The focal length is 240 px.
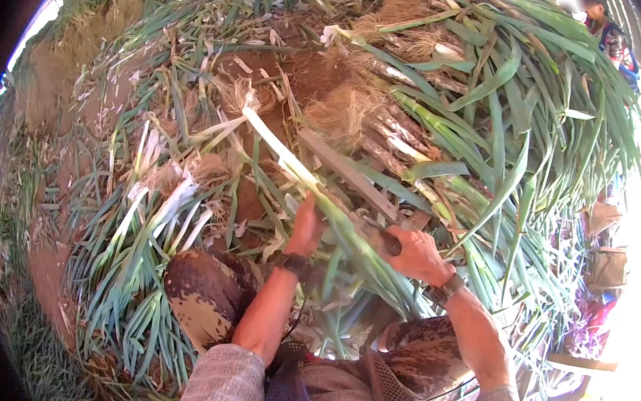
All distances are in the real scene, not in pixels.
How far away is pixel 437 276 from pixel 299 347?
0.301 meters

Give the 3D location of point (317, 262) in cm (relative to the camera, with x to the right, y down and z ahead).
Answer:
(-1.2, 21.2, 79.8)

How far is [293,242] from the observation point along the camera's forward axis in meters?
0.475

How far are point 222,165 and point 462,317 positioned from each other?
848mm

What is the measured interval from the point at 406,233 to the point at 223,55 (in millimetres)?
1132

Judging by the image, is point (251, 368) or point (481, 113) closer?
point (251, 368)

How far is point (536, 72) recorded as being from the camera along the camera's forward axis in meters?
0.299

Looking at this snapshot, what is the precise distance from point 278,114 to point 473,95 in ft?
2.427

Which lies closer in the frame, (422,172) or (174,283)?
(174,283)

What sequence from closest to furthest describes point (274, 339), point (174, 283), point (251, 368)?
1. point (251, 368)
2. point (174, 283)
3. point (274, 339)

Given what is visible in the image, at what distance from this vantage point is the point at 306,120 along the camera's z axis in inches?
22.33

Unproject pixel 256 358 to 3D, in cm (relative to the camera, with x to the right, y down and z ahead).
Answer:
(-9.9, 22.9, 28.3)

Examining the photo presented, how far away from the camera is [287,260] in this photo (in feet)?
1.434

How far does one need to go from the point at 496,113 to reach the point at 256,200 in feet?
2.656

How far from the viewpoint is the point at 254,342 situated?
0.331 m

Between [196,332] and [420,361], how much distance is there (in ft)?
1.373

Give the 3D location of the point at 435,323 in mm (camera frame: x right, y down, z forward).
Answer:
(255, 277, 435)

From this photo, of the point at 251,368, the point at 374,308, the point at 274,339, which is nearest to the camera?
the point at 251,368

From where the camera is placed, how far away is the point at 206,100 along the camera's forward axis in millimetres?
868

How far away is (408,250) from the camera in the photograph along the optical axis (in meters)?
0.402

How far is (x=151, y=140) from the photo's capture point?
2.374 ft

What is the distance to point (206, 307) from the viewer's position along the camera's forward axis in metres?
0.312
